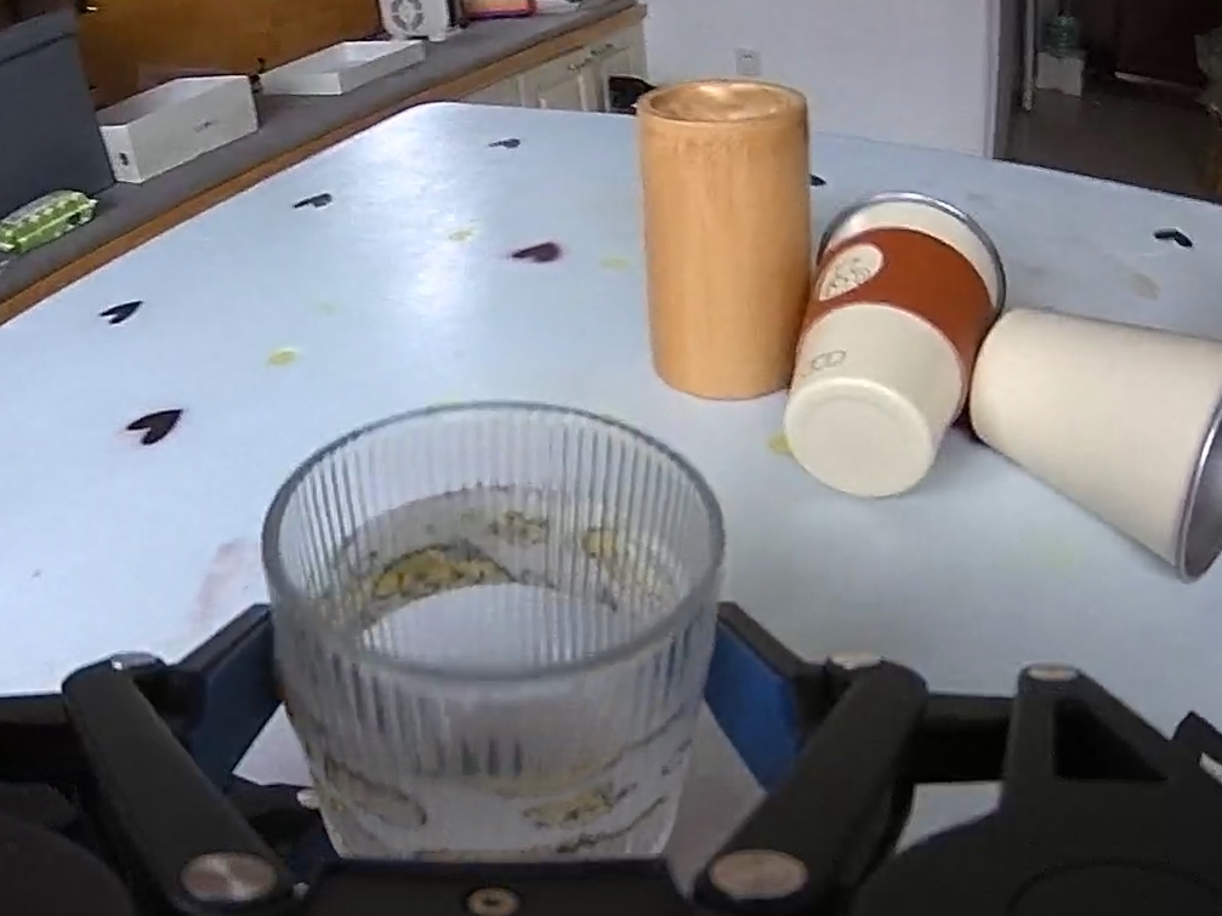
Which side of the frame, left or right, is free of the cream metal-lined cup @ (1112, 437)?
left
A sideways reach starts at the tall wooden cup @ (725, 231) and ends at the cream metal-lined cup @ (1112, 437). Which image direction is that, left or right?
right
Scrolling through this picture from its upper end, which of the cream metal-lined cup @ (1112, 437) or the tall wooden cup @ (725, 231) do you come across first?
the tall wooden cup
